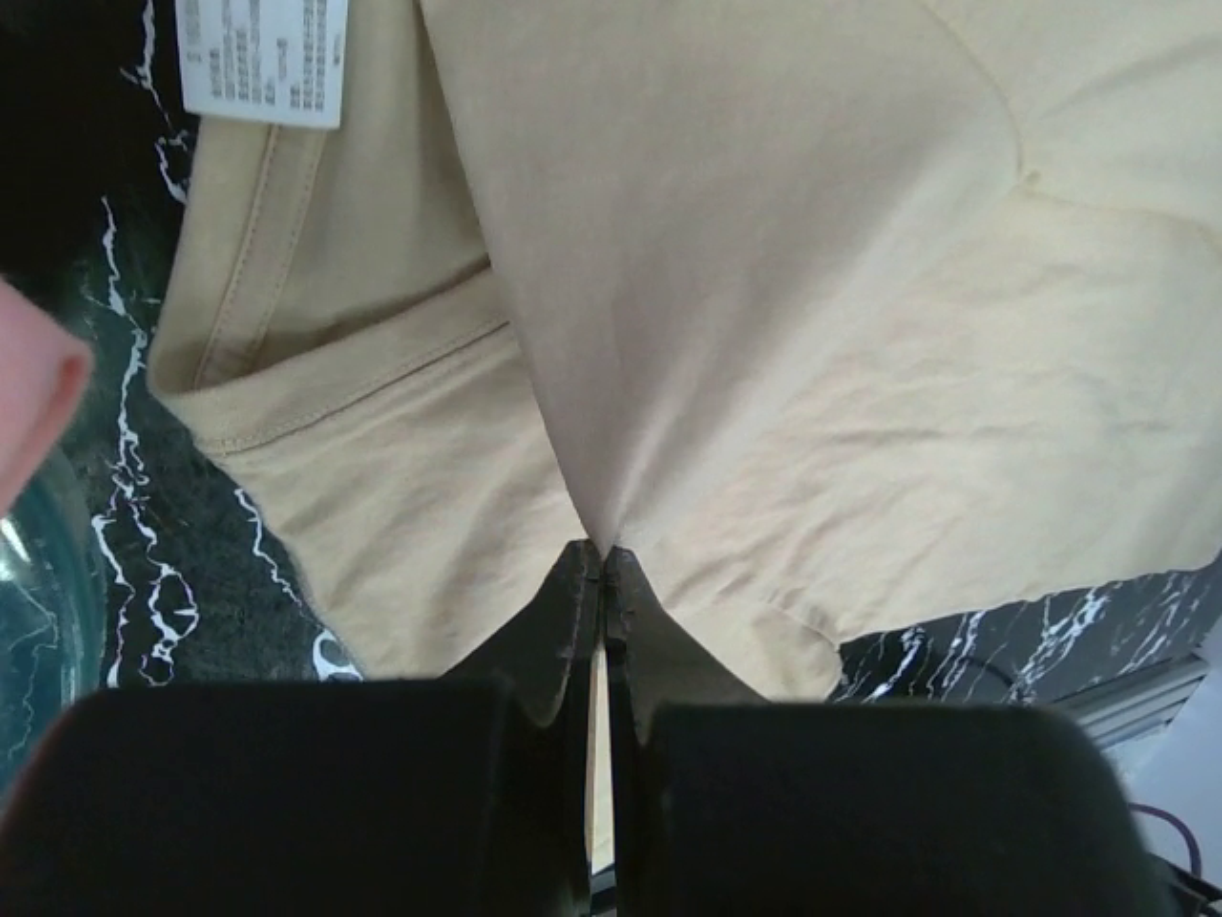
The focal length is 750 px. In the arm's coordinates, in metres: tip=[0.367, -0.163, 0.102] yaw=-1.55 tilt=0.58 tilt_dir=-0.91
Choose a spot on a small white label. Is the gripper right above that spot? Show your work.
Small white label: pixel (256, 58)
Going straight down, the gripper lands at: (469, 398)
Gap right in the picture: about -0.039 m
Gap up in the picture: about 0.088 m
Picture right, in the arm's axes = (cos(yaw), sin(yaw)) = (cos(-1.55), sin(-1.55)) = (0.021, -1.000)
Picture up, in the arm's axes = (-sin(yaw), cos(yaw)) = (1.000, 0.021)
Move = gap right * picture right + gap up * picture up = -0.039 * (0.021, -1.000) + 0.088 * (1.000, 0.021) = (0.087, 0.041) m
Goal = tip + move = (0.367, -0.163) + (0.087, 0.041) = (0.454, -0.122) m
Distance to move = sqrt(0.087^2 + 0.041^2) = 0.096 m
Lined up (within 0.02 m)? 0.096 >= 0.02, so no
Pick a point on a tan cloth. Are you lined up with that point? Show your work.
Tan cloth: pixel (854, 277)
Going straight down, the gripper lands at: (469, 398)
Gap right in the picture: about 0.104 m
Gap up in the picture: about 0.032 m
Picture right, in the arm's axes = (cos(yaw), sin(yaw)) = (cos(-1.55), sin(-1.55)) = (0.021, -1.000)
Picture up, in the arm's axes = (-sin(yaw), cos(yaw)) = (1.000, 0.021)
Move = gap right * picture right + gap up * picture up = 0.104 * (0.021, -1.000) + 0.032 * (1.000, 0.021) = (0.034, -0.103) m
Goal = tip + move = (0.367, -0.163) + (0.034, -0.103) = (0.401, -0.266) m
Distance to move = sqrt(0.034^2 + (-0.103)^2) = 0.108 m
Lined up (within 0.02 m)? 0.108 >= 0.02, so no
